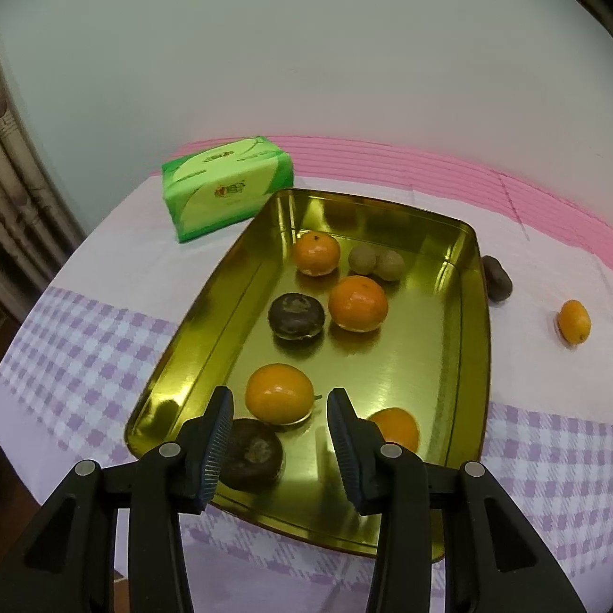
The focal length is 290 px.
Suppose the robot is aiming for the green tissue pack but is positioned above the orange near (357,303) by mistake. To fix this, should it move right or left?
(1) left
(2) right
(1)
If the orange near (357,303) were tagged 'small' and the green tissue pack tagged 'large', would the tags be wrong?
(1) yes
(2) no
(2)
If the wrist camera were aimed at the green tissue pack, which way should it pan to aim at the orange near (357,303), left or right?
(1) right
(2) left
(1)
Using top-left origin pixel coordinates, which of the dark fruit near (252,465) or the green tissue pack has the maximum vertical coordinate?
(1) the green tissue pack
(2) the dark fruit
(2)
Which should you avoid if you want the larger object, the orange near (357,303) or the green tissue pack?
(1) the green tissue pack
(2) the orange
(2)
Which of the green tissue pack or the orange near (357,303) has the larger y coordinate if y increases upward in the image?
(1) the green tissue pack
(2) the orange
(1)
